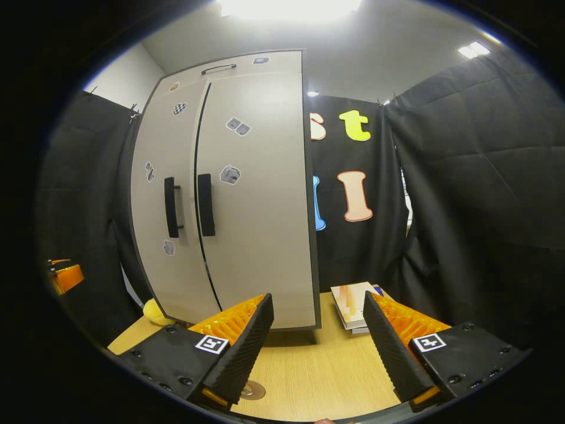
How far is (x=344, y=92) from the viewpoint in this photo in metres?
1.076

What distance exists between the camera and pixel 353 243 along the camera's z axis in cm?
94.2

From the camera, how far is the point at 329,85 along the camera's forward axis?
1072mm

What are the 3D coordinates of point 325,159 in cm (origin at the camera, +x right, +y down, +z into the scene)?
(22.5, -32.2, 95.4)

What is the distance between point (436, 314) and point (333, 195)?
3.164 feet

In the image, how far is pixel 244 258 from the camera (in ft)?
1.249

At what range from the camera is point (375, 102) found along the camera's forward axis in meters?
1.085

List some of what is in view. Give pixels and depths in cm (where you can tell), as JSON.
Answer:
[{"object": "table", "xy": [316, 376]}, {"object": "round brown coaster", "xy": [254, 389]}, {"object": "cabinet", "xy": [233, 205], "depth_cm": 36.6}]

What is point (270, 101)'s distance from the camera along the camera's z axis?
359mm

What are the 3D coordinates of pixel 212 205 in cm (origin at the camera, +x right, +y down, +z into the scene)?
(-14.2, -1.4, 35.6)

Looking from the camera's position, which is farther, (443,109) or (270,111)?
(443,109)

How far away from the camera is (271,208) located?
38.4cm

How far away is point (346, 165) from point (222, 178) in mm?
812

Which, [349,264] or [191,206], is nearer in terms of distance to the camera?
[191,206]

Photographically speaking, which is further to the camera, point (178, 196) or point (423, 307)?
point (423, 307)

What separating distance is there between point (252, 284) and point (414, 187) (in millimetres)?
990

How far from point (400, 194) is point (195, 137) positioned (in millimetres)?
1089

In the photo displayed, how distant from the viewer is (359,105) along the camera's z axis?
1043mm
